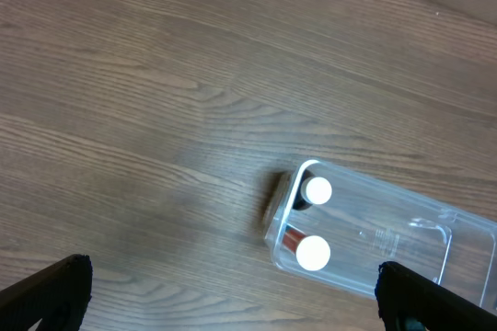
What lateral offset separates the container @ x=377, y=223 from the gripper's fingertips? 21.9 cm to the right.
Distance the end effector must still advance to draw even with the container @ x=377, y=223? 29.8 cm.
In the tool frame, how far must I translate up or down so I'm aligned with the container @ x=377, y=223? 20.5 cm down.
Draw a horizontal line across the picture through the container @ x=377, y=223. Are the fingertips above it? No.
